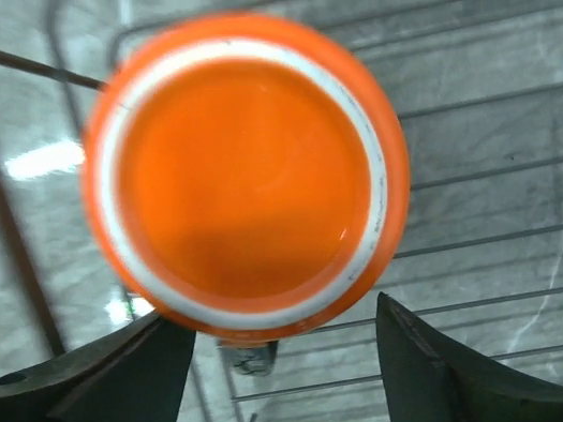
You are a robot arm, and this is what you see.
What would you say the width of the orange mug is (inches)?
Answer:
3.1
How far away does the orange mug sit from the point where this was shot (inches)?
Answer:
4.0
